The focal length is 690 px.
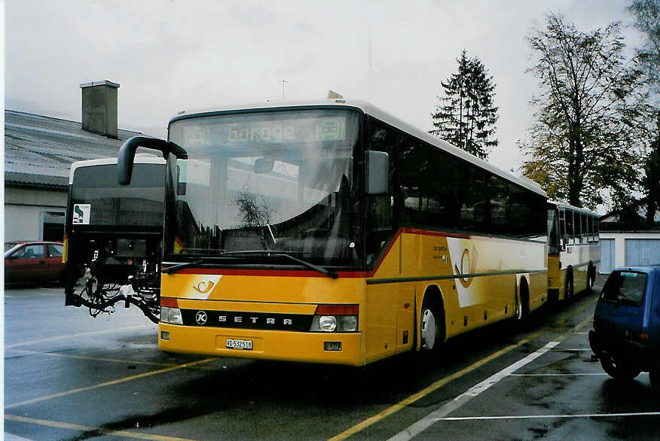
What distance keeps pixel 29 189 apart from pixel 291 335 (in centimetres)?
487

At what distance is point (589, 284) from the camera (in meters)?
25.2

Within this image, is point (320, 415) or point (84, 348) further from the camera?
point (84, 348)

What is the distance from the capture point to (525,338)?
12.6 meters

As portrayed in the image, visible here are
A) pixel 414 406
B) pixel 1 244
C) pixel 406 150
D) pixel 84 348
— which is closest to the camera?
pixel 1 244

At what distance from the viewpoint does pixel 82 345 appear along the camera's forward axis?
1109 cm

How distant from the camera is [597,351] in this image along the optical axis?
320 inches

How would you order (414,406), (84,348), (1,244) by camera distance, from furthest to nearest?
(84,348) > (414,406) > (1,244)

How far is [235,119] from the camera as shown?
7.24 metres

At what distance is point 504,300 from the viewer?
12508 mm

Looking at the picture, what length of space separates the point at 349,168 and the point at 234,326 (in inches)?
76.9

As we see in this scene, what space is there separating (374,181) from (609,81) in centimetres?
593

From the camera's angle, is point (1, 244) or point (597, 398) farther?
point (597, 398)

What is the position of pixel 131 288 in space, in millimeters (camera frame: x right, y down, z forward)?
(-3324, 1142, 11625)

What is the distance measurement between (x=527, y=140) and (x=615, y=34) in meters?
4.94

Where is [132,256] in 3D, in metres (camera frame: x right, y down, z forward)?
(-3.32, 0.62, 11.70)

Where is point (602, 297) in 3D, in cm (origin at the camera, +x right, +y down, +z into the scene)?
(328, 93, 835)

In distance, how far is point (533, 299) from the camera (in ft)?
49.3

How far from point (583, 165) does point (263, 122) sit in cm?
880

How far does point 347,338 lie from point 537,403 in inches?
84.2

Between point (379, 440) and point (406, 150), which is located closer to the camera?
point (379, 440)

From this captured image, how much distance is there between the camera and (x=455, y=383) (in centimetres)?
815

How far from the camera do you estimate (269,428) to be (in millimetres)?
6066
